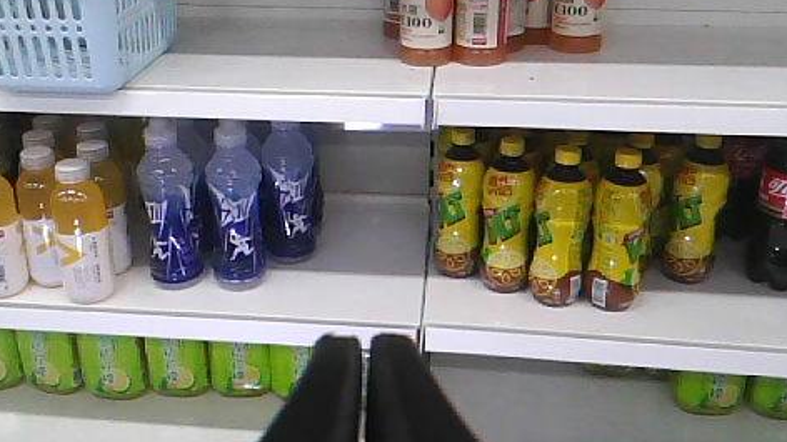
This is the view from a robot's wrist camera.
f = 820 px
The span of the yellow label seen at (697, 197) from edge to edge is 2.2 inches.
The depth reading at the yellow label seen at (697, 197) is 40.8 inches.
